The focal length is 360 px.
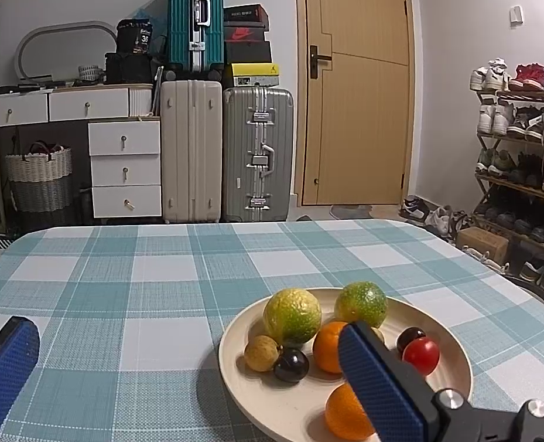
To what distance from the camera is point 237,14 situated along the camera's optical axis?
2093 millimetres

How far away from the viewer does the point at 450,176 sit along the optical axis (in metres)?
2.733

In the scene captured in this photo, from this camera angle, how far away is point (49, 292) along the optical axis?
1.207 feet

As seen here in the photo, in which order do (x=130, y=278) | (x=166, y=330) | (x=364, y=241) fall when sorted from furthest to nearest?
1. (x=364, y=241)
2. (x=130, y=278)
3. (x=166, y=330)

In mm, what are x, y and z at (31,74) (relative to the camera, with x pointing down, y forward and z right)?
(-1090, 2035, -1689)

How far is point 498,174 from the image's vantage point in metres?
1.756

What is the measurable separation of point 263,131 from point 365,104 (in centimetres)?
139.2

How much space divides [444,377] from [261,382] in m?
0.165

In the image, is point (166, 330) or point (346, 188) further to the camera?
point (346, 188)

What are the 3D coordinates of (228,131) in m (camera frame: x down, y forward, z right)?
(-0.506, 1.991, -0.239)

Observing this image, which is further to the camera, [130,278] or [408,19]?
[408,19]

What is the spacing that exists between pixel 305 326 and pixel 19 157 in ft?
6.599

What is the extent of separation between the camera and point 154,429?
0.706 ft

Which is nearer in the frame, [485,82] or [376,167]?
[485,82]

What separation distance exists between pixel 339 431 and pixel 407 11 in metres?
3.600

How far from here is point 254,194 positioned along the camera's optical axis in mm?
2089

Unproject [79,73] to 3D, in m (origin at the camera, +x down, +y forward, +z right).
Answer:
(-1.021, 2.048, -1.264)

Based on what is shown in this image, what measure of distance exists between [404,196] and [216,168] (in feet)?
6.610

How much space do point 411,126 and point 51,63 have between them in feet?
10.109

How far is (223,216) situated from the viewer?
213.6cm

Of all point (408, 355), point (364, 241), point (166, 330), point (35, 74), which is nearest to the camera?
point (408, 355)

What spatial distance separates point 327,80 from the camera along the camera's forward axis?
2814mm

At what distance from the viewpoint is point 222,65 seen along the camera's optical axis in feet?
6.636
